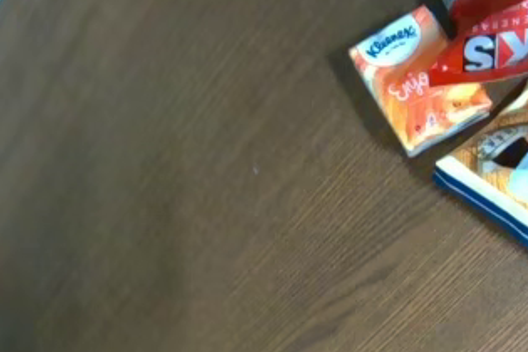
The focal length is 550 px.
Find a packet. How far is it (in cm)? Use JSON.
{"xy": [428, 111], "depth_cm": 30.8}
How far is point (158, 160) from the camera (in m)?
0.418
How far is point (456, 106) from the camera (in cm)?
30.2
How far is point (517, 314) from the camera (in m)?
0.314
